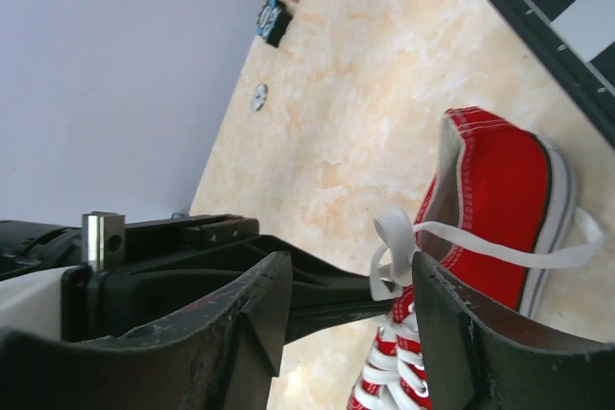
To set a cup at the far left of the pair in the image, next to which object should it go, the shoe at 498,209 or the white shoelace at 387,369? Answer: The white shoelace
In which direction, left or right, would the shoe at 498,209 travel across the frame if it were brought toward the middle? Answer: Left
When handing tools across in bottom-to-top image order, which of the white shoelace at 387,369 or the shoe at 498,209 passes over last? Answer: The shoe
